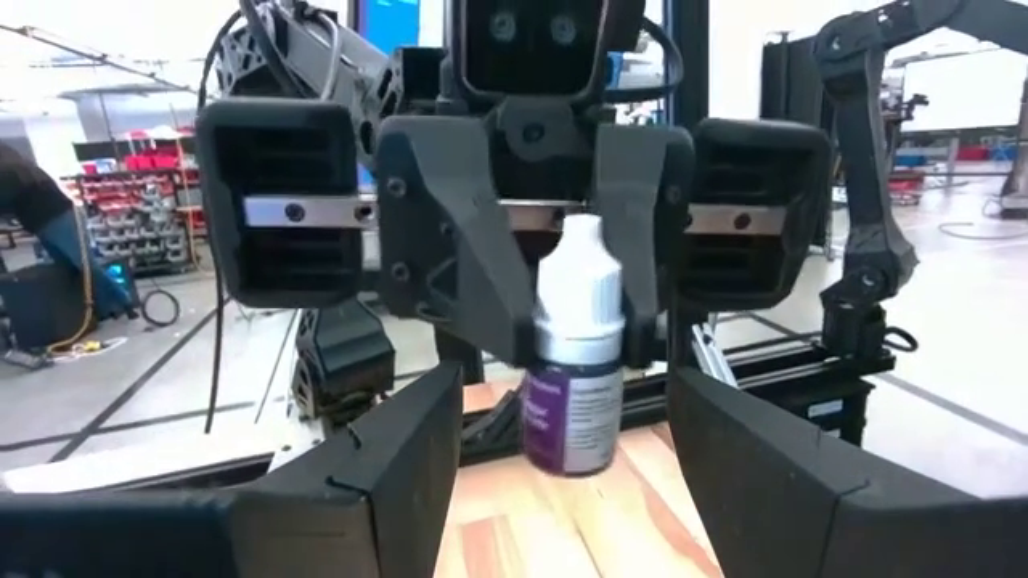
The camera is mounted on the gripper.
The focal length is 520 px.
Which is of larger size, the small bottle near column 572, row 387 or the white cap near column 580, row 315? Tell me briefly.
bigger is the small bottle
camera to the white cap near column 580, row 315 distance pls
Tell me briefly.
Somewhere near 8.9 centimetres.
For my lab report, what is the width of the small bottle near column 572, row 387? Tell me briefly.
That'd be about 1.5 centimetres.
